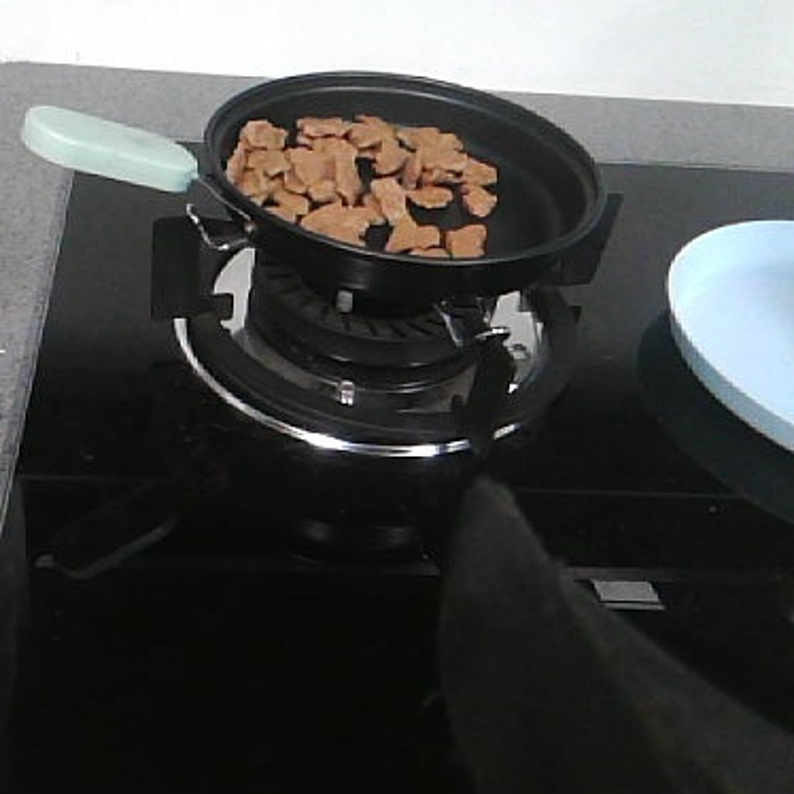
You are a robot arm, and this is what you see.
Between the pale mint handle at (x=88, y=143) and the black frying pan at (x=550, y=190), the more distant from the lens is the black frying pan.
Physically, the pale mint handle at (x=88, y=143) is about 6.3cm in length.
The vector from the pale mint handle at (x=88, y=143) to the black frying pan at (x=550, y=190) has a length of 20.9cm.
